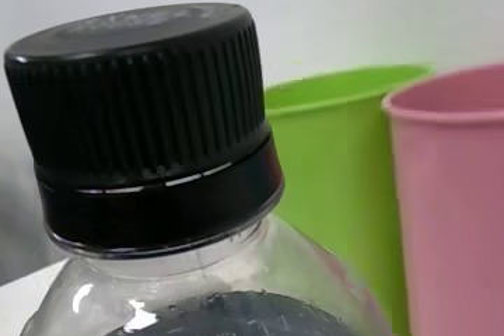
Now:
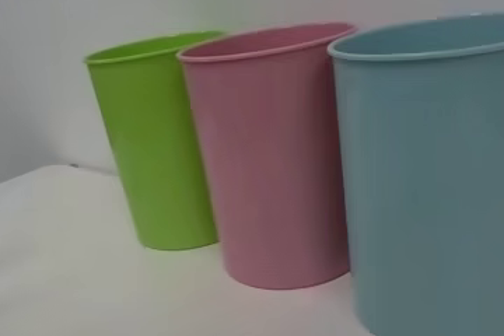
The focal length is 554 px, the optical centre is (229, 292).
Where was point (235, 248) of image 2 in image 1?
out of view
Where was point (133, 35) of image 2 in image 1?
[276, 72]
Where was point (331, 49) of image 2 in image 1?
out of view
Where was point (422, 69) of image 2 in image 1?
out of view
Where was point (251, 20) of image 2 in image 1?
[464, 47]
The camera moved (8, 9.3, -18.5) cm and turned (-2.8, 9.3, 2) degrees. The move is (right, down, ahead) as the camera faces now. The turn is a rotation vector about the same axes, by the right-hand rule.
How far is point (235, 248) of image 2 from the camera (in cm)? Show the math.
Match in image 1: out of view, so can't triangulate
Depth ≈ 55.5 cm
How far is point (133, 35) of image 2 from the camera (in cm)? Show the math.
Match in image 1: (276, 72)
Lens distortion: small
With the camera's turn undone = (276, 72) rotated by (2.8, -9.3, -2) degrees = (178, 40)
Parallax in x = 178 - 133 = 45 px
Pixels from centre = 178 - 229 = -51 px
Depth = (focal length * move right - pixels from centre * move ahead) / parallax = (554 * 8 - (-51) * (-18.5)) / 45 = (4432 - 943.5) / 45 = 3488.5 / 45 = 77.5 cm
